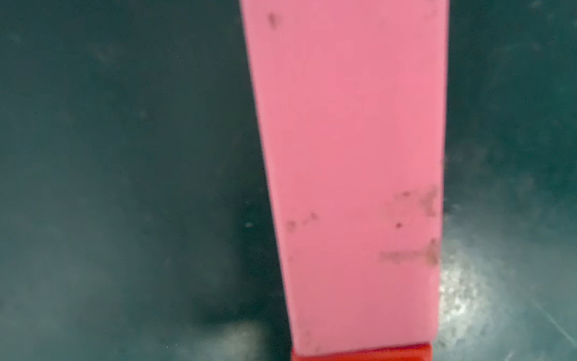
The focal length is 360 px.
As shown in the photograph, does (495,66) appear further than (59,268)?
No

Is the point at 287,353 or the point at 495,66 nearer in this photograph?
the point at 495,66

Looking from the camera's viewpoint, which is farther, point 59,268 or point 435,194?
point 59,268

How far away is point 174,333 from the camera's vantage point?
83 mm

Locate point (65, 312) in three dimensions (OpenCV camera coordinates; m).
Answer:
(-0.046, 0.027, 0.084)

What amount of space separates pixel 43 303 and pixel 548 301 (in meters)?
0.109

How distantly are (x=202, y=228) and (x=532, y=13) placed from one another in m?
0.070

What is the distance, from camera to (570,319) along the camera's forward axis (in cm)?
7.1

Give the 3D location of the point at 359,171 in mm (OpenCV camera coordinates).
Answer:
(12, -1, 57)

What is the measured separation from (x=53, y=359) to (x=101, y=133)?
2.02 inches

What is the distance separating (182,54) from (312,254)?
38 millimetres

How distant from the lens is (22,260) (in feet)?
0.269

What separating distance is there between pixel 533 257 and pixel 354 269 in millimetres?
41

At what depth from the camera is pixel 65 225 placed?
7.9 centimetres

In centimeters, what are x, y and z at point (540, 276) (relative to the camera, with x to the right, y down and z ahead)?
(5.5, 2.0, 6.9)

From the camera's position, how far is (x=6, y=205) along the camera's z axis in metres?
0.079

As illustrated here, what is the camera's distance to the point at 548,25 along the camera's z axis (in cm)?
5.8

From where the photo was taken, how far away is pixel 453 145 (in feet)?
0.212

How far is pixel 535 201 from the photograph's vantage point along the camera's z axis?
0.213 ft

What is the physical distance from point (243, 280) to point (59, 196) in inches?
1.44

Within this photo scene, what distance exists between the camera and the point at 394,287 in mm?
62
